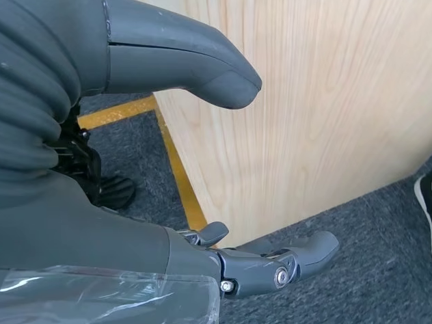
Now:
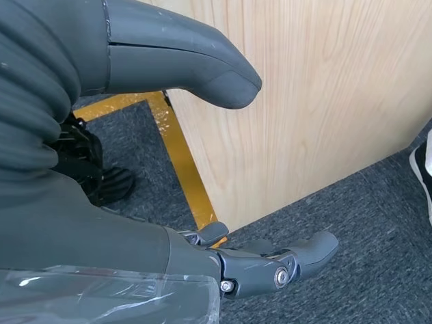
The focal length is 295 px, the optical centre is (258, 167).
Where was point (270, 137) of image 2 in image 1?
[270, 161]
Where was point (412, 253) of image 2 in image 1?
[411, 286]
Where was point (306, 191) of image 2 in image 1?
[306, 213]
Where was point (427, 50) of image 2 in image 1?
out of view
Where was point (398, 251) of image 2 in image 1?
[397, 283]
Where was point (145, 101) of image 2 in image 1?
[153, 111]
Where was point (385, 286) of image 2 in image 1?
[382, 318]
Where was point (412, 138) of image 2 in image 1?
[418, 166]
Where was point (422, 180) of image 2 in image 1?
[426, 210]
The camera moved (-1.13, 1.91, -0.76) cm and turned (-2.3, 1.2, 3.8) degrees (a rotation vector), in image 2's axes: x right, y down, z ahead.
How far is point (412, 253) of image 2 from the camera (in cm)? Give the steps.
In image 1: (411, 286)
Lens distortion: small
Without the rotation = (411, 286) rotated by (2.3, -1.2, -3.8) degrees = (408, 261)
Disparity in y = 261 − 253 = 8 px, too small to triangulate
Estimated depth ≈ 75.8 cm
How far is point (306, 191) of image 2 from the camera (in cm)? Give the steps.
In image 1: (306, 213)
Lens distortion: small
Without the rotation = (306, 213) rotated by (2.3, -1.2, -3.8) degrees = (302, 198)
Disparity in y = 198 − 191 = 7 px, too small to triangulate
Estimated depth ≈ 80.4 cm
